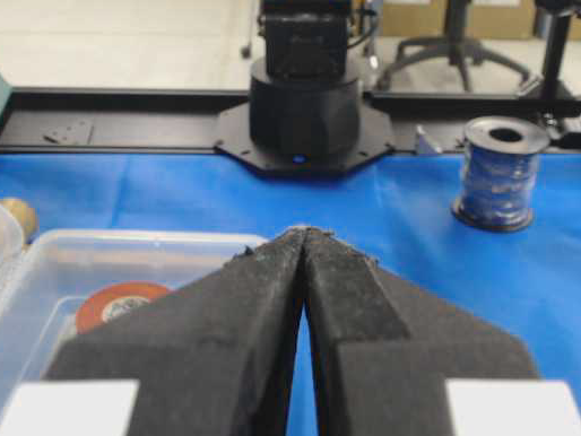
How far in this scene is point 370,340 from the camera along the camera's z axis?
0.10 metres

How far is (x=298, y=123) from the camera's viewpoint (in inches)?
27.35

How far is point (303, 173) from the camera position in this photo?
70.7 cm

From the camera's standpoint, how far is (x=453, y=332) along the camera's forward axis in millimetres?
95

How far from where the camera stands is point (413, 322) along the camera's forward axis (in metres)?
0.10

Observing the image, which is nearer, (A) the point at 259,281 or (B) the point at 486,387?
(B) the point at 486,387

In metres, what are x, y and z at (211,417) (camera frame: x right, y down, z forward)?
(-0.009, 0.023, 0.083)

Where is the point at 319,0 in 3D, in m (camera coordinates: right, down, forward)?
(0.026, -0.193, 0.637)

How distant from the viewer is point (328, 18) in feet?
2.10

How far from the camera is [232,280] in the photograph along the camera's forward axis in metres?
0.12

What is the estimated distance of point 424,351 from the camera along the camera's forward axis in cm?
9.0

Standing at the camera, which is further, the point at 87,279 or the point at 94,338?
the point at 87,279

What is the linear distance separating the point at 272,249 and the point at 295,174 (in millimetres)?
564

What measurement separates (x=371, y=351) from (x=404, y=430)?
0.01 m

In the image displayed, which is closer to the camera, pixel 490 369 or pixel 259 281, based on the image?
pixel 490 369

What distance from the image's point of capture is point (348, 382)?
0.289 feet

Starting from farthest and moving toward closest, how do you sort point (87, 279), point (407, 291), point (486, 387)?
point (87, 279), point (407, 291), point (486, 387)

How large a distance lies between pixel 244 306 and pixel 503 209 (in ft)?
1.79

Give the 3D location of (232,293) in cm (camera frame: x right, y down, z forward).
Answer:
(-0.9, 1.2, 11.5)

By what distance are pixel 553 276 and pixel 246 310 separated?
0.54 meters

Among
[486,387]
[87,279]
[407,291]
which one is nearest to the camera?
[486,387]

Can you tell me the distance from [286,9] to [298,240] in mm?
524
